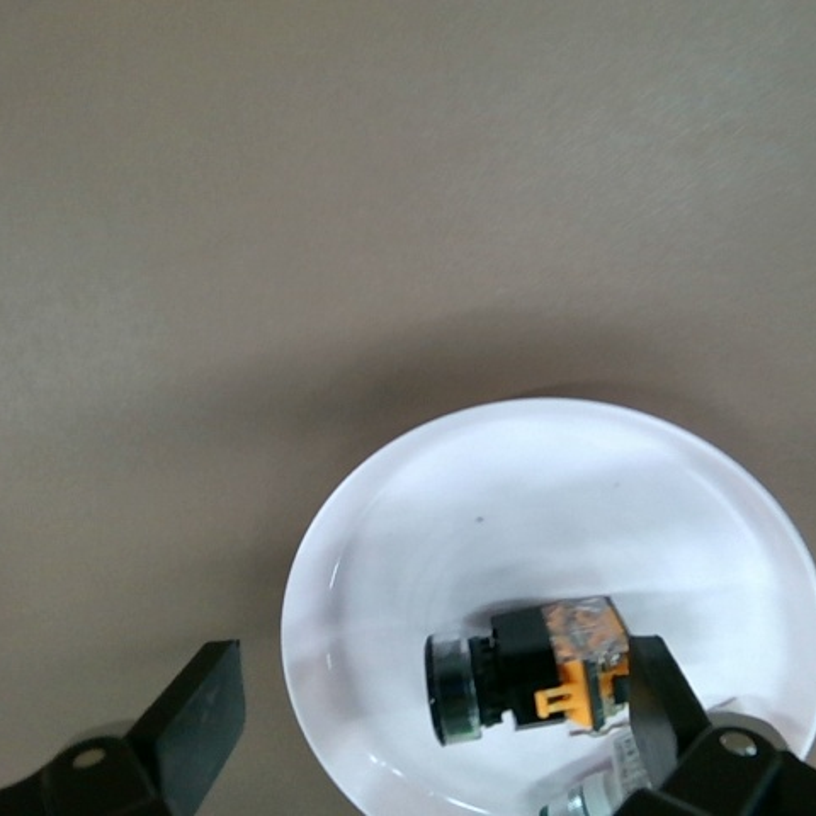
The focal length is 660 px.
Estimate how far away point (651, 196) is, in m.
0.21
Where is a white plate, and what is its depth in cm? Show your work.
Location: (505, 505)
Edges: (284, 659), (803, 545)
Apparent size = √((803 - 284)² + (659 - 545)²) = 531 px
True size ≈ 18.3 cm
Distance = focal length × true size / apparent size = 660 × 18.3 / 531 = 22.7 cm
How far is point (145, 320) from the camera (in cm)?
23.2
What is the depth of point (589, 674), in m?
0.20
